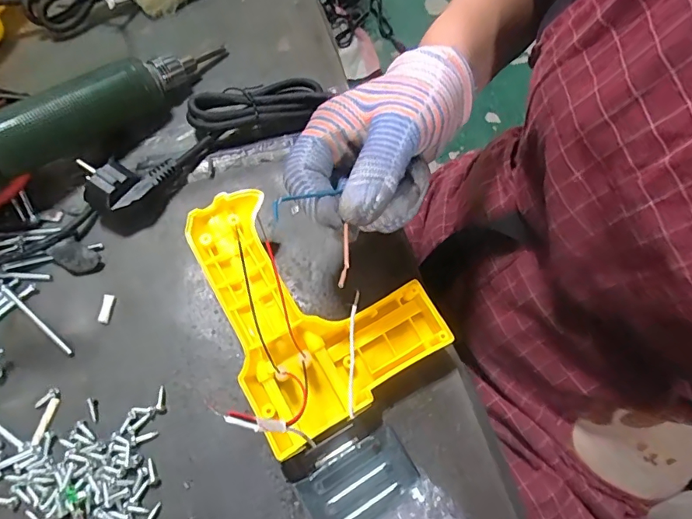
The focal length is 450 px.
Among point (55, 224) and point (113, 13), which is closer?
point (55, 224)

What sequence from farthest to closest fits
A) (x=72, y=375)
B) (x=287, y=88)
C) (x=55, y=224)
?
1. (x=287, y=88)
2. (x=55, y=224)
3. (x=72, y=375)

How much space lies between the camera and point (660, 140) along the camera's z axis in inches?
7.85

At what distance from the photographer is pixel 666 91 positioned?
0.194 metres

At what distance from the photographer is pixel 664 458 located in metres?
0.356

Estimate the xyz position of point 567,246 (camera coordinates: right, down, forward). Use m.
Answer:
(0.129, -0.007, 0.264)

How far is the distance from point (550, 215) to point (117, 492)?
11.39 inches

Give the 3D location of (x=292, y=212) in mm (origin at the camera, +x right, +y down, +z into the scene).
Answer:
(-38, -34, 323)

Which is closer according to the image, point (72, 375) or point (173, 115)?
point (72, 375)

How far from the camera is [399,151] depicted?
22.0 centimetres

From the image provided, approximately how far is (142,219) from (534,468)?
1.167 ft

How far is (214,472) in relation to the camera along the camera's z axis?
0.845ft

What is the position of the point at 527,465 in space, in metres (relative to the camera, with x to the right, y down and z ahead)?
(0.146, 0.165, 0.363)

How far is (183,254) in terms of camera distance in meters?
0.305

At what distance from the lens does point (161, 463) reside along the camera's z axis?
0.257m

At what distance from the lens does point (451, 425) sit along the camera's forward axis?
0.891ft

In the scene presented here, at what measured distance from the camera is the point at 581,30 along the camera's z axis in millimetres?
223

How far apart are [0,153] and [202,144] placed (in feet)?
0.405

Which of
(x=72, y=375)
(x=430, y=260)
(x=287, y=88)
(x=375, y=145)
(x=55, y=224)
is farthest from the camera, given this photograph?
(x=430, y=260)

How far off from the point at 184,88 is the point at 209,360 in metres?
0.216

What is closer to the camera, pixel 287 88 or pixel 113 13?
pixel 287 88

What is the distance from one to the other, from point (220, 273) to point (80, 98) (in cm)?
16.1

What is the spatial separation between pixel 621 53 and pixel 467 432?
214mm
